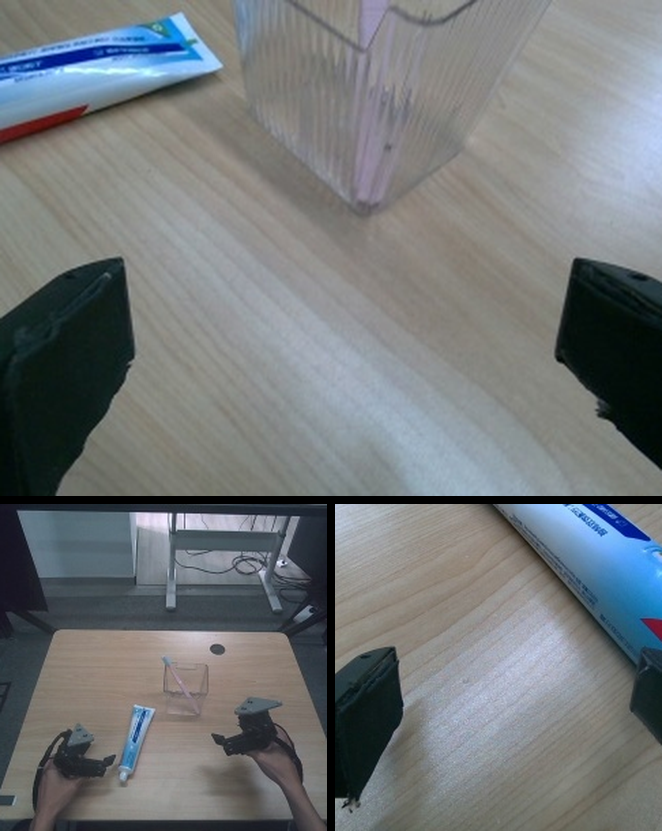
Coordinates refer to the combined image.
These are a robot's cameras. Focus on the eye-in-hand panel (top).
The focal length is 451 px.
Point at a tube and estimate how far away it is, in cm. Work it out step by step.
Position in the image: (21, 93)
Opposite edges: (21, 53), (44, 127)
Span in the image = √((44 - 21)² + (127 - 53)²) = 77 px
True span ≈ 3.8 cm
Distance from the camera = focal length × true span / span in the image = 451 × 3.8 / 77 = 22.3 cm
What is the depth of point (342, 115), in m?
0.182
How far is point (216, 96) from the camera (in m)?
0.259
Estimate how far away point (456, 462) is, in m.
0.166
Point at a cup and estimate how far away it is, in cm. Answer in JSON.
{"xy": [373, 93], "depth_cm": 16.0}
